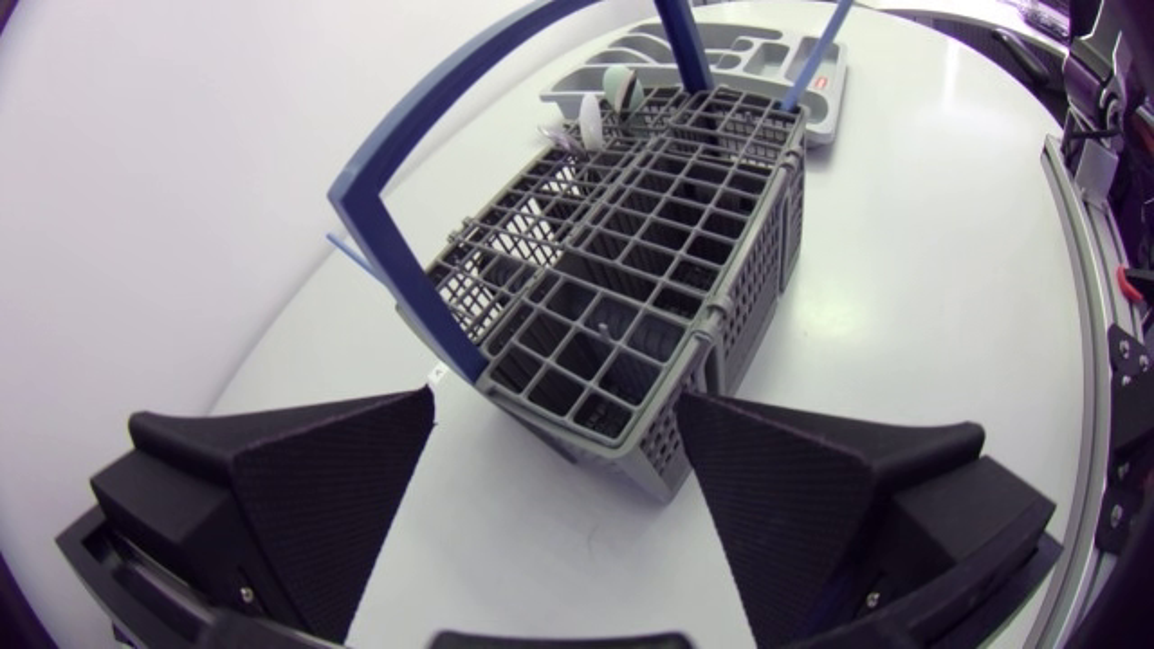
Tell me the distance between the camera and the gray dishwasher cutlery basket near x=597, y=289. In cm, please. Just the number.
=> 15.8
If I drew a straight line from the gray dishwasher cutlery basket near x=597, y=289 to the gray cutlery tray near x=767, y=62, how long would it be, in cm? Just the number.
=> 49.1
